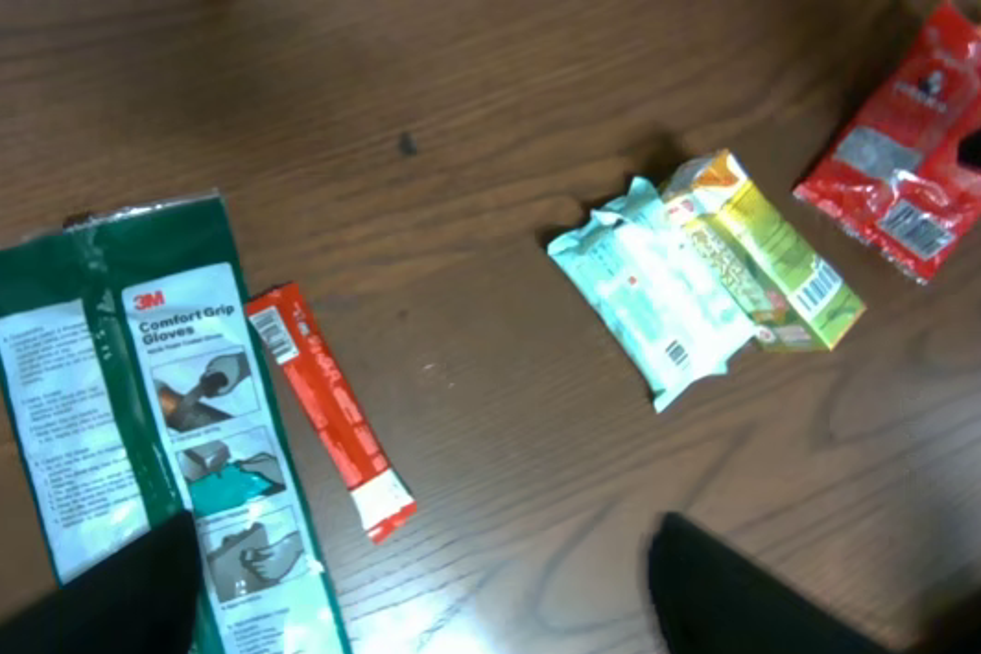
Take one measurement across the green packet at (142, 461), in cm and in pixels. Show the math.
Actual span ≈ 13.2 cm
Edge pixels: (34, 492), (279, 422)
Apparent span = √((279 - 34)² + (492 - 422)²) = 255 px
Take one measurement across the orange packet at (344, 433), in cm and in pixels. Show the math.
Actual span ≈ 15.6 cm
Edge pixels: (267, 292), (396, 528)
Apparent span = √((396 - 267)² + (528 - 292)²) = 269 px
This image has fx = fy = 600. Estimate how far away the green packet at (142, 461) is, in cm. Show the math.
Distance = focal length × actual span / apparent span = 600 × 13.2 / 255 = 31.1 cm
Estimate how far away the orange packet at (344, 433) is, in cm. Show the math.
Distance = focal length × actual span / apparent span = 600 × 15.6 / 269 = 34.8 cm
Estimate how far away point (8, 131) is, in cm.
33.3
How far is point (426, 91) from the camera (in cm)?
37.7
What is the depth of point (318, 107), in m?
0.36
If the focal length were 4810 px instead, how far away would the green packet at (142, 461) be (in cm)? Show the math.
Distance = focal length × actual span / apparent span = 4810 × 13.2 / 255 = 249.0 cm
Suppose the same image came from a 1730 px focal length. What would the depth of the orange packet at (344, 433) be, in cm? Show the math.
Distance = focal length × actual span / apparent span = 1730 × 15.6 / 269 = 100.3 cm
